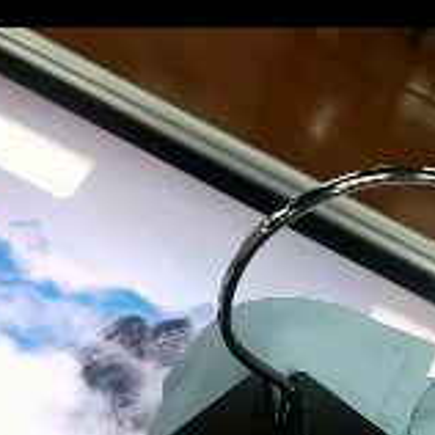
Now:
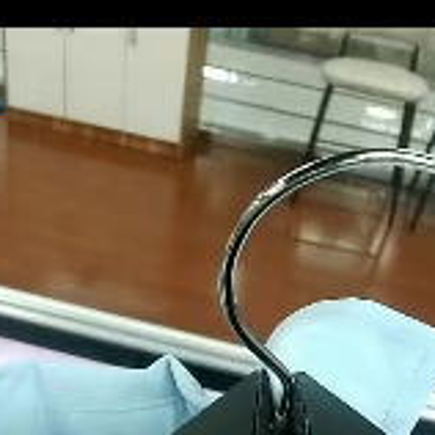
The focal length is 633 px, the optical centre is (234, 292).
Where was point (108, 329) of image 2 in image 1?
[199, 137]
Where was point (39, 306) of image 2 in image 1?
[129, 95]
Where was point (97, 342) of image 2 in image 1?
[184, 150]
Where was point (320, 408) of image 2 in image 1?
on the gripper
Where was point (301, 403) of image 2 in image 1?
on the gripper
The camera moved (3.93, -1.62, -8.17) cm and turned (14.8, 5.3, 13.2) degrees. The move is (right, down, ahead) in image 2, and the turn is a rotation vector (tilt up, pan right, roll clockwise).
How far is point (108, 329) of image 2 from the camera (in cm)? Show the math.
Same point in image 1: (199, 137)
Lens distortion: small
Corrected for the turn = (199, 137) rotated by (-14.8, -5.3, -13.2) degrees = (126, 320)
Parallax in x = 126 - 108 = 18 px
Pixels from centre = 126 - 234 = -108 px
Depth = (focal length × move right - pixels from centre × move ahead) / parallax = (633 × 3.93 - (-108) × (-8.17)) / 18 = (2487.69 - 882.36) / 18 = 1605.33 / 18 = 89.2 cm
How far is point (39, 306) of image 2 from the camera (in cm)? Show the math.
Same point in image 1: (129, 95)
Lens distortion: small
Corrected for the turn = (129, 95) rotated by (-14.8, -5.3, -13.2) degrees = (50, 296)
Parallax in x = 50 - 39 = 11 px
Pixels from centre = 50 - 234 = -184 px
Depth = (focal length × move right - pixels from centre × move ahead) / parallax = (633 × 3.93 - (-184) × (-8.17)) / 11 = (2487.69 - 1503.28) / 11 = 984.41 / 11 = 89.5 cm
